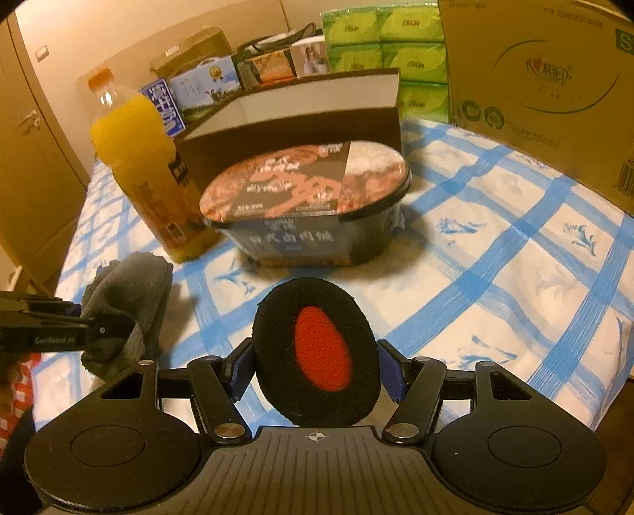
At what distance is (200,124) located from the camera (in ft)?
1.464

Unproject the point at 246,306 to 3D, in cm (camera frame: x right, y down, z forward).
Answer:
(-7.0, 3.2, 29.1)

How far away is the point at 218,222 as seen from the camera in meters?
0.254

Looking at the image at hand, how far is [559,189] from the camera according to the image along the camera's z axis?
0.953ft

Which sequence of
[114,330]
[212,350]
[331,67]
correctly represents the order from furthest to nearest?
1. [331,67]
2. [212,350]
3. [114,330]

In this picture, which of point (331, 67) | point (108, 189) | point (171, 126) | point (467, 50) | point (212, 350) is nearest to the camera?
point (212, 350)

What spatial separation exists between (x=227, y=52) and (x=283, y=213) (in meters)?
1.570

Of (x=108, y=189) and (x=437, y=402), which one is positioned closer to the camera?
(x=437, y=402)

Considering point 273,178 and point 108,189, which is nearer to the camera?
point 273,178

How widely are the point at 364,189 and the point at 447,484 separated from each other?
0.221 metres

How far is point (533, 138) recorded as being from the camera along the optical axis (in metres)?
0.328

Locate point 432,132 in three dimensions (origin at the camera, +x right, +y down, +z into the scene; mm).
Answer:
(203, -246, 447)

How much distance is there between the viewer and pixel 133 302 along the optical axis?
242 mm

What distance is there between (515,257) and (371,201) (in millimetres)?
164

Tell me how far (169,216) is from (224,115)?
0.301m

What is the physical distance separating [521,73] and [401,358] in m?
0.445

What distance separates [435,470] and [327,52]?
2.406ft

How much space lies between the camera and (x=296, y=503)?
3.8cm

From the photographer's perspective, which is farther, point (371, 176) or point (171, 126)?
point (171, 126)

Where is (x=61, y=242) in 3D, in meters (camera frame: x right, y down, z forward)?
(-1.735, -0.214, 1.457)

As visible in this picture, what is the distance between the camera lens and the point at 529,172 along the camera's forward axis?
324 millimetres

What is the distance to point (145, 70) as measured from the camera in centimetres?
115.1

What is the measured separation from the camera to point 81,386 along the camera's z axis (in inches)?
10.30
